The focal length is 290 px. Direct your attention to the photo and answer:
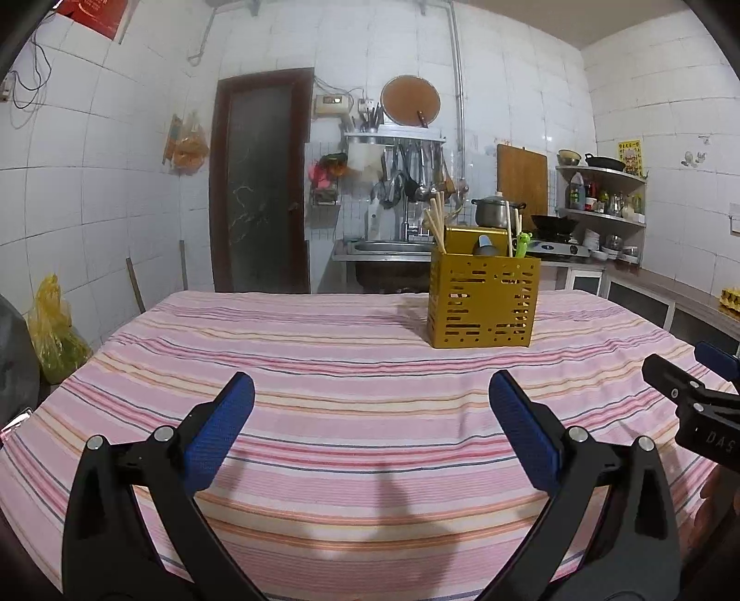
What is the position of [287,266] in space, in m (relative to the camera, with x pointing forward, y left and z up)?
(1.708, 0.507, 0.171)

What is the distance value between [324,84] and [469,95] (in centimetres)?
92.8

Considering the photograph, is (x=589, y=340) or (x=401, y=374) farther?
(x=589, y=340)

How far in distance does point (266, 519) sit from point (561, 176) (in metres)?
2.346

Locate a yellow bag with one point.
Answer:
(50, 333)

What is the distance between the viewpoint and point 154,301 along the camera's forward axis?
4.233ft

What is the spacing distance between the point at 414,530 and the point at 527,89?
94.01 inches

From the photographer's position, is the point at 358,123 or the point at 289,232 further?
the point at 289,232

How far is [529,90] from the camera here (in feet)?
4.759

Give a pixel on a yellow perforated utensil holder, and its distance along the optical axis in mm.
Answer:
(484, 305), 365 mm

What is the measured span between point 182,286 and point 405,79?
1965mm

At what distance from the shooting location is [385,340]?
39.4 centimetres

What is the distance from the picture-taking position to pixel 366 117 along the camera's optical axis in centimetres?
144.2

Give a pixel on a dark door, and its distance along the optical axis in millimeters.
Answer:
(258,185), 1559 millimeters

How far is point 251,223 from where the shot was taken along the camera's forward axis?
1.625m

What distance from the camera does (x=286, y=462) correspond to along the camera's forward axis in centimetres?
18.5

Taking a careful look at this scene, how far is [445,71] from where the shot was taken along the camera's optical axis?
140.2cm

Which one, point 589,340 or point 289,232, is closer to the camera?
point 589,340

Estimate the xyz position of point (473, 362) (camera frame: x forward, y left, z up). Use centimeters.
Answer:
(33.3, -12.8, -8.4)

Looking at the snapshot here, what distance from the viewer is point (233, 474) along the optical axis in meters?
0.163
